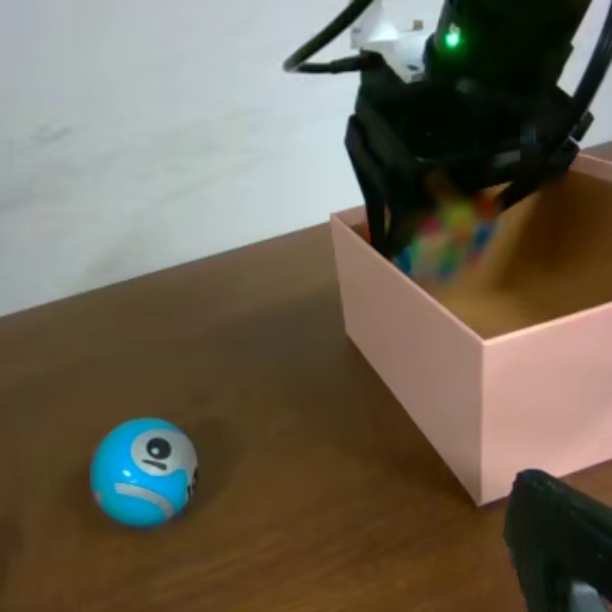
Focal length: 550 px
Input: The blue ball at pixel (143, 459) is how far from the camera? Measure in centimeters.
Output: About 28.7 cm.
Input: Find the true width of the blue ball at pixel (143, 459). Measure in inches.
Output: About 2.2 in.
